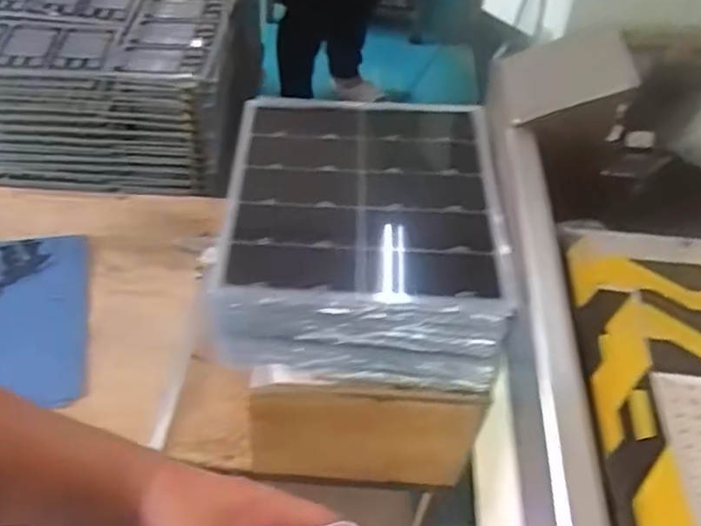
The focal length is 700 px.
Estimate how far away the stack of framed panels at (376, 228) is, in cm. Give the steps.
Edges: (207, 301), (510, 303)
Physical size ≈ 35.0 cm
Apparent size = sqrt((510 - 207)^2 + (303 - 301)^2) = 303 px
Distance from the camera = focal length * physical size / apparent size = 700 * 35.0 / 303 = 80.9 cm
